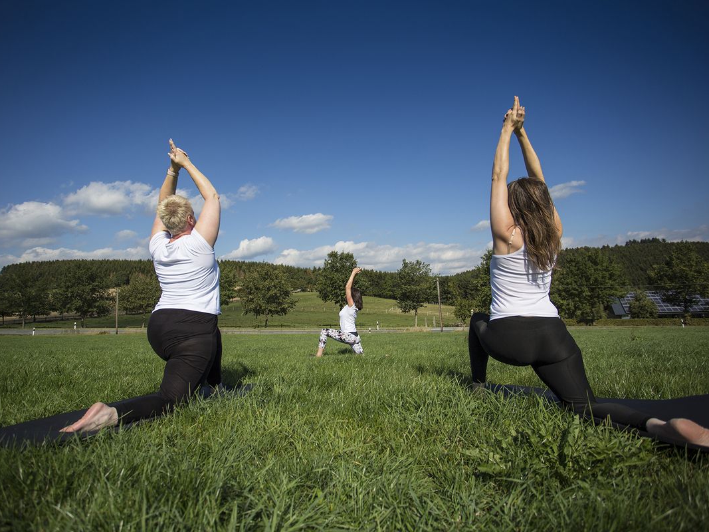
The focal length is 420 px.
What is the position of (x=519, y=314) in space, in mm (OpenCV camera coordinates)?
(1349, 396, 3433)

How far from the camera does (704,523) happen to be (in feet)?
5.66

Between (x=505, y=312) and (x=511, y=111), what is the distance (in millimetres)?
1731

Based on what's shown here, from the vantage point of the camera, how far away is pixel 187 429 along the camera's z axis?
120 inches

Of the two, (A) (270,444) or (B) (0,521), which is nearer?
(B) (0,521)

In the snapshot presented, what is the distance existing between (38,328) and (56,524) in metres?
79.5

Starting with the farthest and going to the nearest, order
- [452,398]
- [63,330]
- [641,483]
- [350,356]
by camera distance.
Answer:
[63,330], [350,356], [452,398], [641,483]

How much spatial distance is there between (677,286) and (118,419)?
77172mm

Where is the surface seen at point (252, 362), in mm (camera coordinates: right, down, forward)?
(-1994, 1899, 8133)

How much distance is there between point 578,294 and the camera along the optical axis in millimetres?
61101

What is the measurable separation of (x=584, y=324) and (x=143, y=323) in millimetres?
65936

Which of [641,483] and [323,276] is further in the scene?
[323,276]

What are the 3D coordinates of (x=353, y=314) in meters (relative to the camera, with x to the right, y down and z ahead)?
(-0.04, 1.32, 11.21)

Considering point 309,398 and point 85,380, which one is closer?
point 309,398

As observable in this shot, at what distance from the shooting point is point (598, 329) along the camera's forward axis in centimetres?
3920

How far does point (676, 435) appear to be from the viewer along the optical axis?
2543mm

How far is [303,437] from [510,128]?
2.99 meters

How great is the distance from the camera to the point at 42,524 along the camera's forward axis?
5.30 feet

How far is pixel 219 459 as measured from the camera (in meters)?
2.41

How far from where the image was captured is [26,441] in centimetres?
239

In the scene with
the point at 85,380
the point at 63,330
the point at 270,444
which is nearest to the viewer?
the point at 270,444

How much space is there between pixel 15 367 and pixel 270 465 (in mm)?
6978

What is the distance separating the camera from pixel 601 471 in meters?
2.29
